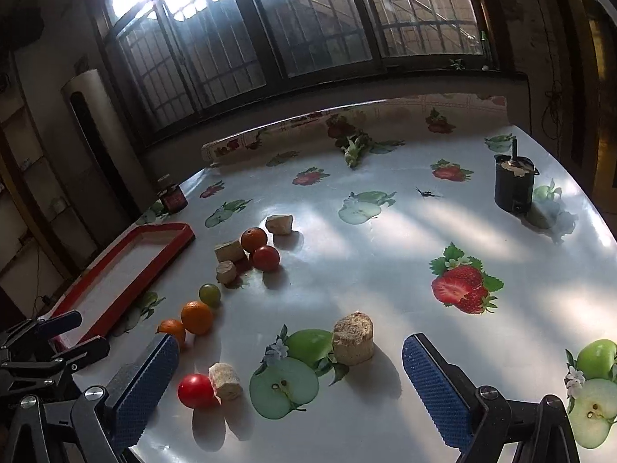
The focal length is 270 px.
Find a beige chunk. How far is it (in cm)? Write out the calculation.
Location: (352, 340)
Opposite edges: (332, 339), (372, 337)
Apparent size = √((372 - 332)² + (339 - 337)²) = 40 px
Real size ≈ 3.0 cm
Distance from the camera = focal length × real size / apparent size = 270 × 3.0 / 40 = 20.2 cm
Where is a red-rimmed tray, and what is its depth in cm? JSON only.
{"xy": [130, 266], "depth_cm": 47.6}
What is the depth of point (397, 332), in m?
0.215
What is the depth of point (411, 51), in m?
1.077
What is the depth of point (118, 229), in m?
2.050
